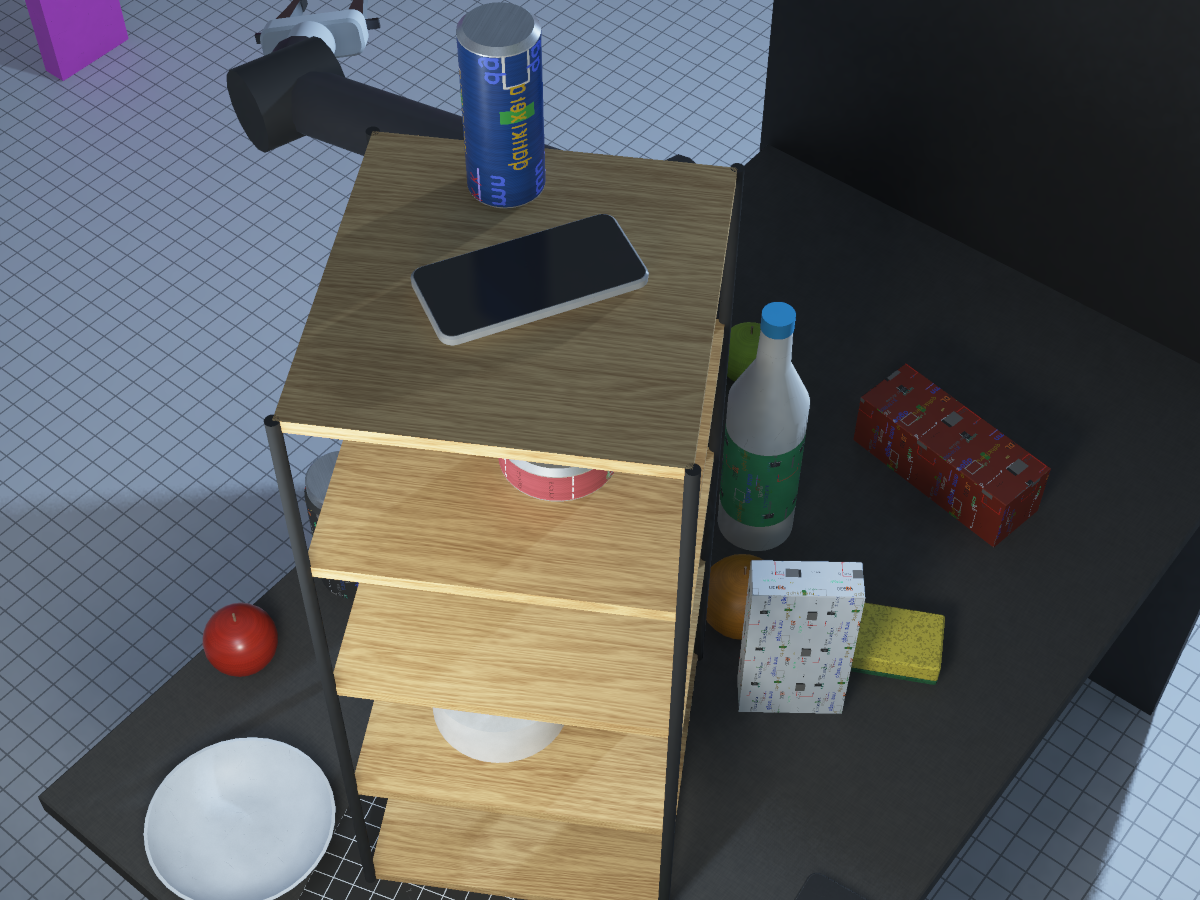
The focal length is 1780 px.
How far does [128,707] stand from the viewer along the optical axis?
2.385 meters

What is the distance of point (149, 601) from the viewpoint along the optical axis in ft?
8.183

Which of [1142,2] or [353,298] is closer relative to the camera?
[353,298]

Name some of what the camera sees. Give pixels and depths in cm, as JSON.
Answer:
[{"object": "bottle", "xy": [764, 440], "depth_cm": 164.6}, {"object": "phone", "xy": [528, 279], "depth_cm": 114.4}]

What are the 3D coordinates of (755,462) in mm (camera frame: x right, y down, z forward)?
(146, 12, 1673)

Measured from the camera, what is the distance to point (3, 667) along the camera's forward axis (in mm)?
2425

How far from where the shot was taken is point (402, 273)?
115.9 centimetres

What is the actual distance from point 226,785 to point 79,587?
99.6cm

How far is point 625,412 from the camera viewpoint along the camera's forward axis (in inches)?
42.66

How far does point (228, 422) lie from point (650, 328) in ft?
5.523

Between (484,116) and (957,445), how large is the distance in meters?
0.799

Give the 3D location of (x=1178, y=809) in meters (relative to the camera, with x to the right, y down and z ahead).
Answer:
(0.743, 0.462, 2.292)

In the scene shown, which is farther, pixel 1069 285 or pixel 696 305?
pixel 1069 285

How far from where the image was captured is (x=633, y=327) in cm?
112.9

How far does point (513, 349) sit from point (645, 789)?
466 millimetres

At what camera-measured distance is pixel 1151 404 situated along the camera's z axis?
190.3 cm

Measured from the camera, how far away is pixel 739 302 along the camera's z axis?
1.997 meters

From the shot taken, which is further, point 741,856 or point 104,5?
point 104,5
